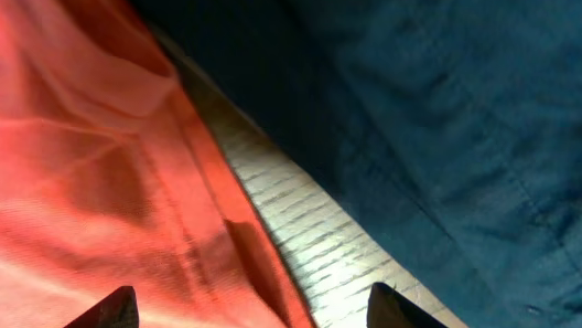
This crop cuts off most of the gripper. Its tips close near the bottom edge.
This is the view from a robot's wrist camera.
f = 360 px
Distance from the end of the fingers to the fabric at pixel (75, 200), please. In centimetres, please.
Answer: around 6.8 cm
